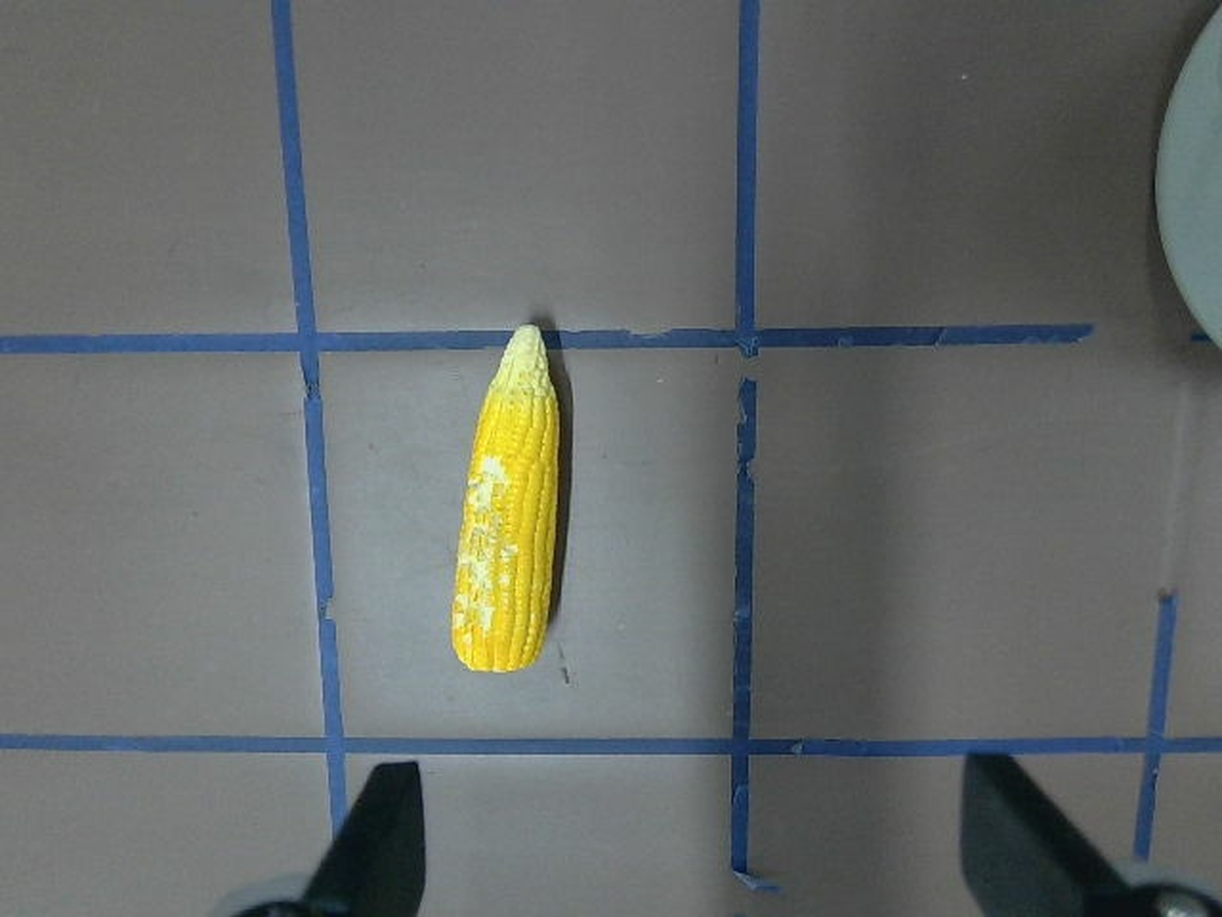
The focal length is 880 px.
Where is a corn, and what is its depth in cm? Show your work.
Pixel: (506, 543)
Endpoints: (494, 669), (528, 325)
Span in pixels = sqrt((528 - 494)^2 + (669 - 325)^2) = 346 px
Actual span ≈ 18.6 cm
Depth = focal length * actual span / span in pixels = 880 * 18.6 / 346 = 47.3 cm
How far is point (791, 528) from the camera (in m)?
0.492
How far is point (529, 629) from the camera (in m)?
0.480
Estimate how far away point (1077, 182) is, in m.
0.454
